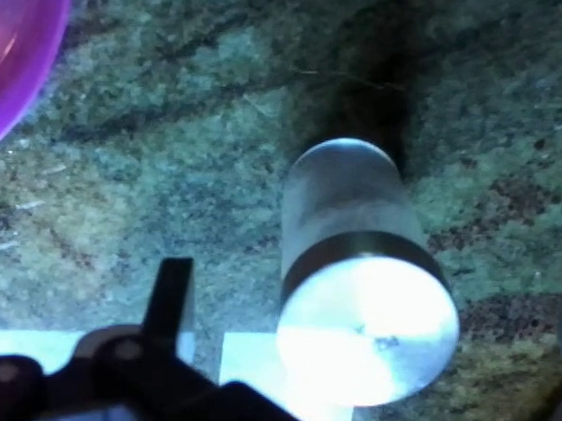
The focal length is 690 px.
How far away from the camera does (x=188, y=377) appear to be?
0.11 meters

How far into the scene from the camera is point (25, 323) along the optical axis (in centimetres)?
27.6

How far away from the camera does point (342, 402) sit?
0.587ft

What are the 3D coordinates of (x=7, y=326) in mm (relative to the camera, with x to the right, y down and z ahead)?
(-113, 48, 277)

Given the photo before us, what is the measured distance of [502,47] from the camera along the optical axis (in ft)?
0.76

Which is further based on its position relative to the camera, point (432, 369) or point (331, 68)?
point (331, 68)

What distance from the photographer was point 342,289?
0.16 m

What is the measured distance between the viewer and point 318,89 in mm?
236

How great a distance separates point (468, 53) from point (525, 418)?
0.16 m

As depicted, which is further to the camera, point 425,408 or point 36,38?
point 425,408

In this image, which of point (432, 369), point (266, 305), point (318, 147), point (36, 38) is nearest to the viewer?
point (432, 369)

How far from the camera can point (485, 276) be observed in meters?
0.27

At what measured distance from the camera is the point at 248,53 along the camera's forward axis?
0.758ft

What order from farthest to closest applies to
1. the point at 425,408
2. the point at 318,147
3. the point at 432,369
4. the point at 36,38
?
the point at 425,408
the point at 318,147
the point at 36,38
the point at 432,369

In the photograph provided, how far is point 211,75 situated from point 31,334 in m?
0.13

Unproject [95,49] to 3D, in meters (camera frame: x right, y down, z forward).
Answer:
(-0.063, -0.055, 0.230)

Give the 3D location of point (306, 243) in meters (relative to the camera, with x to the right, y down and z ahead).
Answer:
(0.007, 0.009, 0.180)

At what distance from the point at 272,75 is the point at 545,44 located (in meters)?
0.09

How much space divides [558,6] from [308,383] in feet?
0.48

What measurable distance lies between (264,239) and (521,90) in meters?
0.10

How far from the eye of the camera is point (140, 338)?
0.12 m

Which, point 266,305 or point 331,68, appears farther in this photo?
point 266,305

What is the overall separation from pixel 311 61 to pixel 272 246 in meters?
0.07
